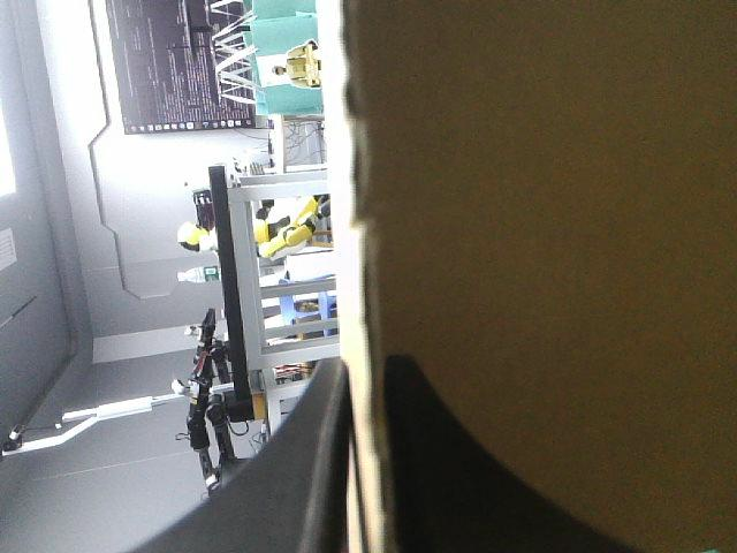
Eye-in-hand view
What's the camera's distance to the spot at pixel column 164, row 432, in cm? About 402.6cm from the camera.
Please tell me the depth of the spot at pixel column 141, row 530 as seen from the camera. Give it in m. It's about 3.278m away.
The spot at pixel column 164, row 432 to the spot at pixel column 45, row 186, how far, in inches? 102.1in or so.
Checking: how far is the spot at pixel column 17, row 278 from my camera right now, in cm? Around 459.1cm.
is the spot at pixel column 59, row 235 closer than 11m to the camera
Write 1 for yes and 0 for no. 1
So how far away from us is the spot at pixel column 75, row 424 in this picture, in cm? That's 254.6cm.
